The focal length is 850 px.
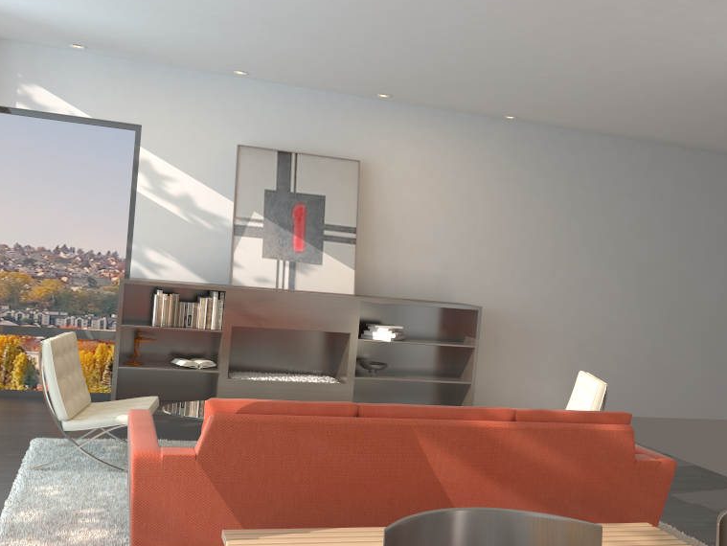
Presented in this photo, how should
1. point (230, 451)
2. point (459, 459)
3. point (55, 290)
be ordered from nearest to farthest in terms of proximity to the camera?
point (230, 451)
point (459, 459)
point (55, 290)

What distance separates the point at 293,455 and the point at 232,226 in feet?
16.3

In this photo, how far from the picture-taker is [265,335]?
7741mm

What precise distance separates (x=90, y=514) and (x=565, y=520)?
11.1ft

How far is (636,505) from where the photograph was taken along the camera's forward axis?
13.5 ft

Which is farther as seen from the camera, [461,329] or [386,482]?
[461,329]

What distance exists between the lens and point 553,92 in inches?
297

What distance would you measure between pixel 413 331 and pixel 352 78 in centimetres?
260

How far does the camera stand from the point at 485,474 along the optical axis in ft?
12.6

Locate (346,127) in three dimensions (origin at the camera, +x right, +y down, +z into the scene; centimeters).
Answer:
(-17, -145, 857)

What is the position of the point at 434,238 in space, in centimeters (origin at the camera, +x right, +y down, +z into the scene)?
(74, -36, 887)

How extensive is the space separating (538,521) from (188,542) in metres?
2.19

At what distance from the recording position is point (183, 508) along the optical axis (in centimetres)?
351

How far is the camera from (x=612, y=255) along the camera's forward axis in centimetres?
947

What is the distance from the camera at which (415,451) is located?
147 inches

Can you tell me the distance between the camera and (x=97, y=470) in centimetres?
534

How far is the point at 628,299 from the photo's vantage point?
955cm

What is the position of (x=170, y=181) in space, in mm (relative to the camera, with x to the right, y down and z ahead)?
(-1812, -856, 8124)

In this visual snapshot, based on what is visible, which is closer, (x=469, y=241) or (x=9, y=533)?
(x=9, y=533)

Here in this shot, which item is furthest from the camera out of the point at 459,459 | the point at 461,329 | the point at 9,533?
the point at 461,329

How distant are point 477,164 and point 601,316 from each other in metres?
2.26

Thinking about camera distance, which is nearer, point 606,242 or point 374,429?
point 374,429

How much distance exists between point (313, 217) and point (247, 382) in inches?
67.6
